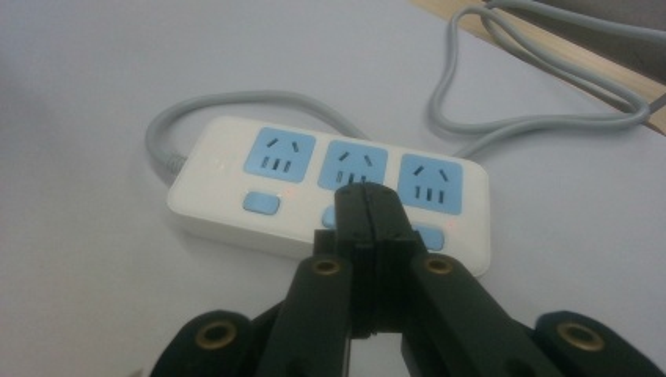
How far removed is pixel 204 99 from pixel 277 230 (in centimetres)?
13.8

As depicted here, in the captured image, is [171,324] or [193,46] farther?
[193,46]

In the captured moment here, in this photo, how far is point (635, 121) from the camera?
0.245 m

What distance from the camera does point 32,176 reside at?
21.7 cm

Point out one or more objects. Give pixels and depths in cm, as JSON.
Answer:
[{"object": "white power strip", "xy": [236, 184], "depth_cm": 18.2}]

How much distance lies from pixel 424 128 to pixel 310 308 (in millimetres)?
209

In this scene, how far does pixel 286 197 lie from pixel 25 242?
154mm

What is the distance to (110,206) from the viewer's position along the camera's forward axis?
207 mm

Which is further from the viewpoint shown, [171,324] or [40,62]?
[40,62]

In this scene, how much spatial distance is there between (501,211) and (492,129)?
6.0 centimetres

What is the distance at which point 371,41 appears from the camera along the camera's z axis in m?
0.301

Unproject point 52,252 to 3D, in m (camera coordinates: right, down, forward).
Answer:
(-0.157, 0.036, 0.191)

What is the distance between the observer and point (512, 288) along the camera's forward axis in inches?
7.28

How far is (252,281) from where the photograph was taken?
0.184m

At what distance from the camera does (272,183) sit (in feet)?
0.599

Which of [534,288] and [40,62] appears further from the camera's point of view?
[40,62]

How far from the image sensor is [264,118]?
0.249 m

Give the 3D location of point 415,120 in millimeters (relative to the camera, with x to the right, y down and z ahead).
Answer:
(61, -50, 250)
